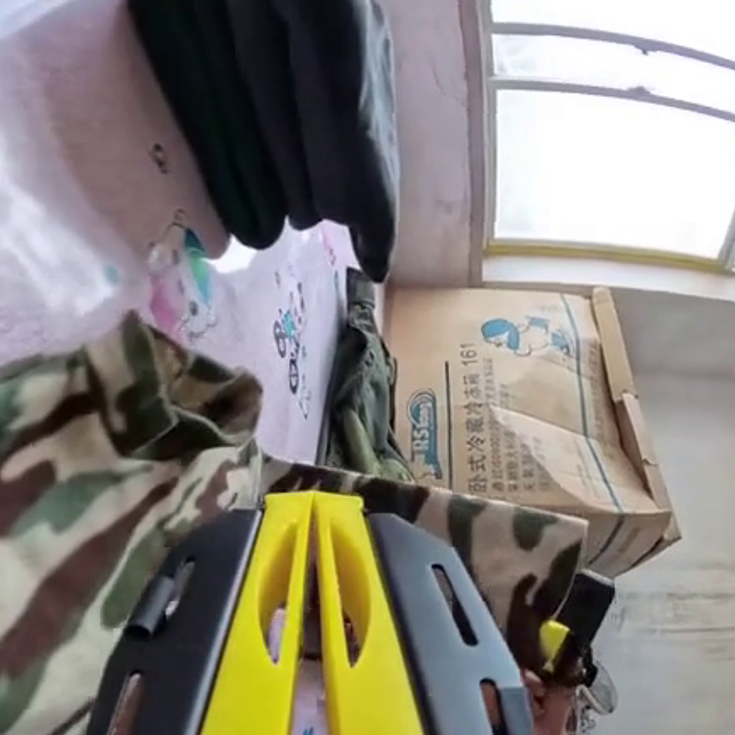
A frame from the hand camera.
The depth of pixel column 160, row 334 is 28 cm.
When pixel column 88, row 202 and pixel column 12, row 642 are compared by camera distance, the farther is pixel column 88, row 202.
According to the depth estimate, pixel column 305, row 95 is 36 cm from the camera.
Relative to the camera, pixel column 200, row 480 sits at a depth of 36 cm.
